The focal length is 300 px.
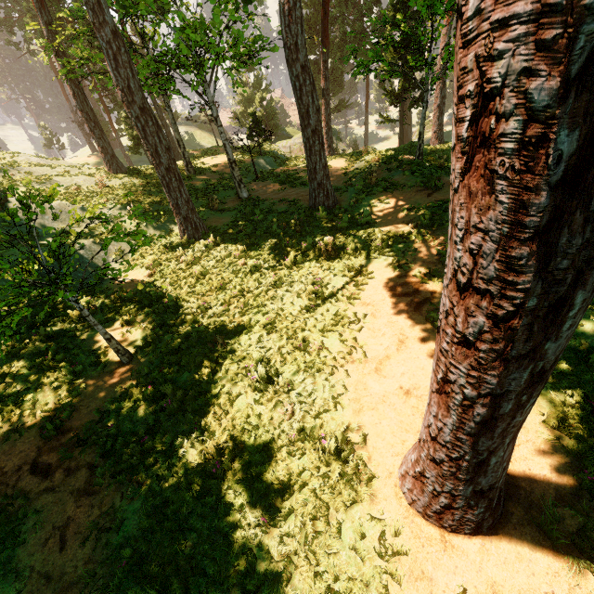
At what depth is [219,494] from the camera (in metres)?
5.30

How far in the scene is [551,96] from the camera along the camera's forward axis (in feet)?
3.89

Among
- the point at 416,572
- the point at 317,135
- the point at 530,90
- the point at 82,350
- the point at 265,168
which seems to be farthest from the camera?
the point at 265,168

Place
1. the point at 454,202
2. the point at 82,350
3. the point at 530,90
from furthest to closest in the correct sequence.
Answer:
1. the point at 82,350
2. the point at 454,202
3. the point at 530,90

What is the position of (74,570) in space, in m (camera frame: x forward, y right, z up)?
(4.84, -3.62, -4.45)

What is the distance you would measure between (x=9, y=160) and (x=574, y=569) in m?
31.6

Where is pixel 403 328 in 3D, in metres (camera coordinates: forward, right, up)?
(7.38, 2.64, -0.77)

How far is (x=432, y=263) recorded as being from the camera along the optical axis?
9.14 m

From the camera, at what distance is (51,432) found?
6910mm

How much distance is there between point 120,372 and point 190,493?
4481 millimetres

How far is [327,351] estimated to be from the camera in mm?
7398

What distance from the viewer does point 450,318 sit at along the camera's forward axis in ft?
7.60

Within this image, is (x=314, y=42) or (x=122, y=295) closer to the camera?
(x=122, y=295)

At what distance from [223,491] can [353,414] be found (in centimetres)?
278

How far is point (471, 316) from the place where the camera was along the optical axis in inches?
81.8

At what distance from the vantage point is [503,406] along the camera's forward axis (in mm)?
2455

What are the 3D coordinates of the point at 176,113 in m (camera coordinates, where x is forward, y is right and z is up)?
(54.28, -21.97, 33.50)

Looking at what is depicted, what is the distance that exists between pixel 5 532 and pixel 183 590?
3888 mm

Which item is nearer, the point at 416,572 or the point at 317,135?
the point at 416,572

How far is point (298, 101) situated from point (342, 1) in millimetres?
40161

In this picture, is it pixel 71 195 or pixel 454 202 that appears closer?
pixel 454 202

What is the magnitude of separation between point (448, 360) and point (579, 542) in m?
3.69

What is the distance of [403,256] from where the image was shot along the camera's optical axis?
9781 mm
